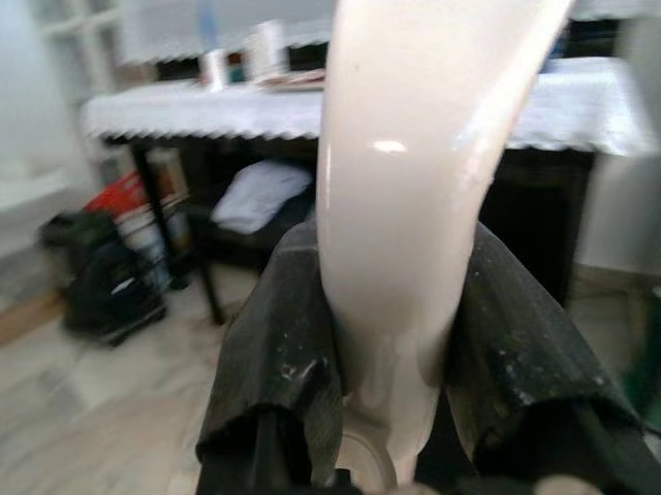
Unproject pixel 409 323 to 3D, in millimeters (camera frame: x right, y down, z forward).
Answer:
(11, 12, 61)

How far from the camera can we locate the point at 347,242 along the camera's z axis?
5.8 cm

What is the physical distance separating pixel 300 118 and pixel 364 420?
0.877 meters

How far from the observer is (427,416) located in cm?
7.5

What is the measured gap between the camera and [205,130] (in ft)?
3.416

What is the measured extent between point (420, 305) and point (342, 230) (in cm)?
1.6

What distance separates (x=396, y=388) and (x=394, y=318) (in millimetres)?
15

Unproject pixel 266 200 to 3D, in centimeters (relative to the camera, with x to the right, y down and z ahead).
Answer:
(-16.3, -9.3, 99.0)

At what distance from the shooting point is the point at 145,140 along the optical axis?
47.00 inches

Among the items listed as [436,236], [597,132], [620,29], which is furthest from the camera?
[620,29]

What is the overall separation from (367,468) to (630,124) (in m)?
0.767

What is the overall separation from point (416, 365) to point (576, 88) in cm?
73.9

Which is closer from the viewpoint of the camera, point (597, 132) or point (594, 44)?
point (597, 132)

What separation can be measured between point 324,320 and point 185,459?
1075mm

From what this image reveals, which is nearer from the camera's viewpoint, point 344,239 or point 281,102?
point 344,239

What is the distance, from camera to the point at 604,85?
2.102 feet

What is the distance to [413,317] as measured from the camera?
0.061 meters

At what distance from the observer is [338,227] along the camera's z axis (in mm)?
58

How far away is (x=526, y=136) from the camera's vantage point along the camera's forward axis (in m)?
0.701

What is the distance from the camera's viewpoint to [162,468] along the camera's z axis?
3.063 feet

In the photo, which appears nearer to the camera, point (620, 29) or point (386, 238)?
point (386, 238)

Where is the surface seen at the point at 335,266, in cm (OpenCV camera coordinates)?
(0.0, 0.4, 6.0)

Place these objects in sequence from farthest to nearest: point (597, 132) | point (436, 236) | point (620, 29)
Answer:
point (620, 29), point (597, 132), point (436, 236)
